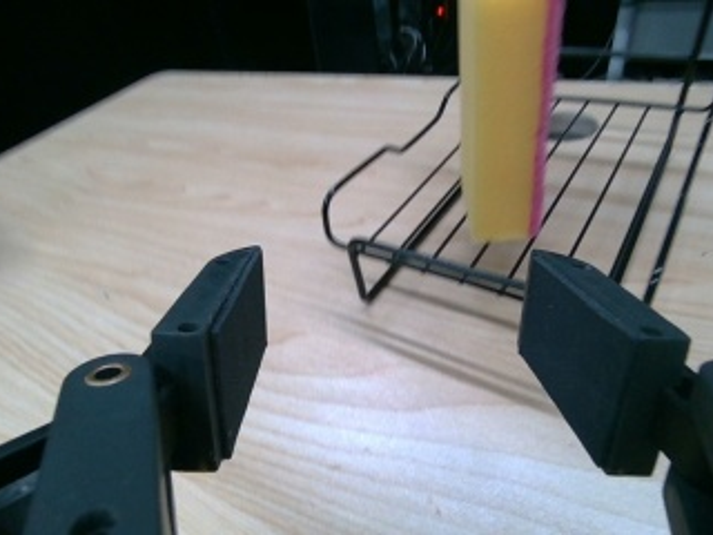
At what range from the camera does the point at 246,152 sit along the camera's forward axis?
1.389 feet

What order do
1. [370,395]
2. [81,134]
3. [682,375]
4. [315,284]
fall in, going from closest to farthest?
[682,375] → [370,395] → [315,284] → [81,134]

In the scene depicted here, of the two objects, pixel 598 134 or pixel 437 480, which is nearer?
pixel 437 480

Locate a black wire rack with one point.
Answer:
(596,168)

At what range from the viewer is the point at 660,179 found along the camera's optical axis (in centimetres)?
29.2

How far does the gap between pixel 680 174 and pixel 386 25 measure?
1539 millimetres

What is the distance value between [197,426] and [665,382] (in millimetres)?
69

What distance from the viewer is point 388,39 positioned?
5.412 ft

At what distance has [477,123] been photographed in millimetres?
185

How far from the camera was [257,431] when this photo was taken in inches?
8.18

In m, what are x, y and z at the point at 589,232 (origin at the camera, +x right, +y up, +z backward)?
(0.129, 0.019, -0.268)

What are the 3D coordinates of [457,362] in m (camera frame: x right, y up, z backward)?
(0.045, -0.042, -0.217)

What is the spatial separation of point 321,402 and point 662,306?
0.527 ft

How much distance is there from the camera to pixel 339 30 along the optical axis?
149.4 centimetres

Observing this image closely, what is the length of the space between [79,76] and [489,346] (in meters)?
1.244

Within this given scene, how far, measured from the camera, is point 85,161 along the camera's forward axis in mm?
473

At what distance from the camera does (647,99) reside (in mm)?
370

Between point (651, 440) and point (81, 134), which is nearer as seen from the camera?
point (651, 440)
